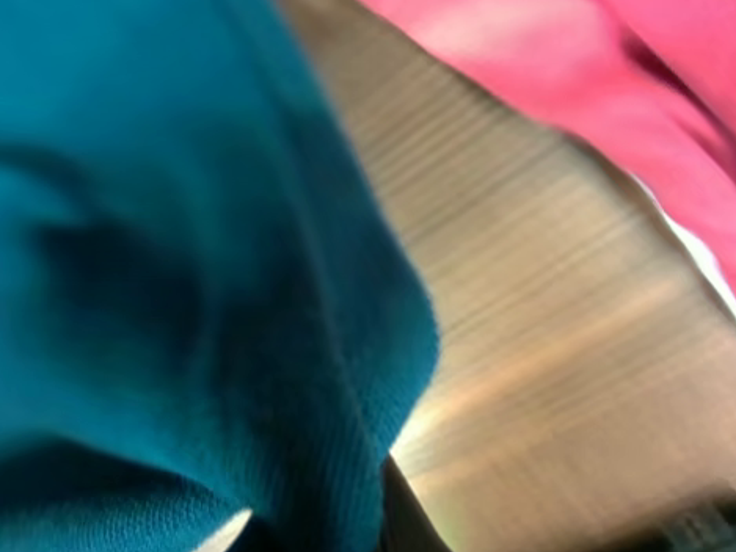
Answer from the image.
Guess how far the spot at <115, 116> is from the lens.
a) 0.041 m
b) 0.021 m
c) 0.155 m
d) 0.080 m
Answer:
c
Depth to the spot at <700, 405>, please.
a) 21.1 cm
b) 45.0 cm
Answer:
a
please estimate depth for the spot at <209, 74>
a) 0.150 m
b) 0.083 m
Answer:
a
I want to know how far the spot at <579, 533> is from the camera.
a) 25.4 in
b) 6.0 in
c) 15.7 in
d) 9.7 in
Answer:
d
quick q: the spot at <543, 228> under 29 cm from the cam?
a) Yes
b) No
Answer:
a
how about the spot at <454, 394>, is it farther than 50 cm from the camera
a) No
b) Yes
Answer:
a
